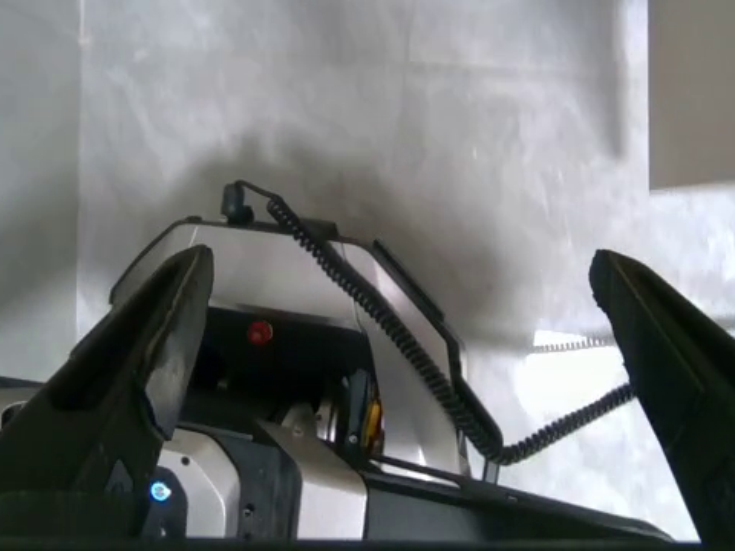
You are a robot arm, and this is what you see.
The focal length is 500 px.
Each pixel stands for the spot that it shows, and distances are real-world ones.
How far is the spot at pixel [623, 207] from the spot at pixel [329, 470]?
580 mm.
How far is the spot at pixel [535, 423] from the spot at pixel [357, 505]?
514 mm.
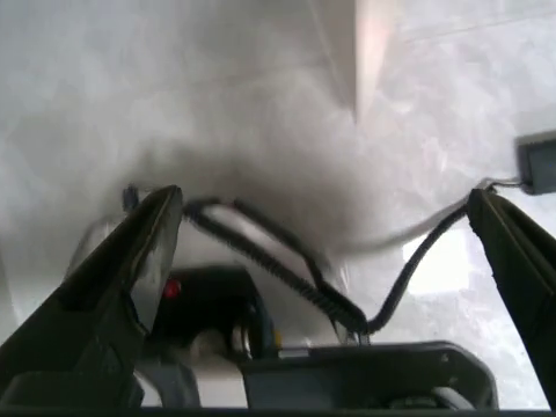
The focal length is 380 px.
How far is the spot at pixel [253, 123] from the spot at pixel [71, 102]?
429 mm.
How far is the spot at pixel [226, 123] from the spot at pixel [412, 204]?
427 mm.
